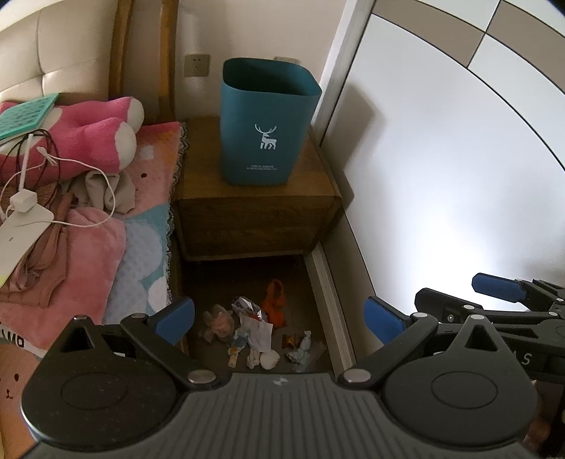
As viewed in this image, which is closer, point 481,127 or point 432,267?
point 481,127

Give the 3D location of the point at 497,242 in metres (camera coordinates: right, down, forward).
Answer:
(0.378, 0.013, 0.347)

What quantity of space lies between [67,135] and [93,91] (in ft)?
0.756

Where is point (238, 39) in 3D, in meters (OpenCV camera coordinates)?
(-0.129, -0.582, 0.619)

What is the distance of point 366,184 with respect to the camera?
0.726 meters

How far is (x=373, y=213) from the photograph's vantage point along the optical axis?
0.708m

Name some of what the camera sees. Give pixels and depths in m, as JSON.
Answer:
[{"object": "crumpled foil wrapper", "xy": [247, 307], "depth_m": 0.898}, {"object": "teal bin", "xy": [265, 124], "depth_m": 0.509}, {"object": "bed", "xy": [141, 226], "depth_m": 0.529}, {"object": "wooden nightstand", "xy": [198, 191], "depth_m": 0.645}, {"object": "orange scrap", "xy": [274, 304], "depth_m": 0.943}, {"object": "pink plush", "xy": [88, 138], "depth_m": 0.399}]

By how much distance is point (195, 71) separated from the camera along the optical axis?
26.50 inches

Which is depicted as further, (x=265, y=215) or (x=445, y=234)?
(x=265, y=215)

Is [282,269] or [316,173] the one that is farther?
[282,269]

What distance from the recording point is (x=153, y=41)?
0.491m

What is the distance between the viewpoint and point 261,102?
46.0 cm

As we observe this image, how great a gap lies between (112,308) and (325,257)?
76.9 cm

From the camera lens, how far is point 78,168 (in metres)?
0.401

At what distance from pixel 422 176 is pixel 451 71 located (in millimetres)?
247

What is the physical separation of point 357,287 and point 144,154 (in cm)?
75.1

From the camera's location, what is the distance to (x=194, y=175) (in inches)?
26.39

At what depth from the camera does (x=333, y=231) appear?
93.4cm
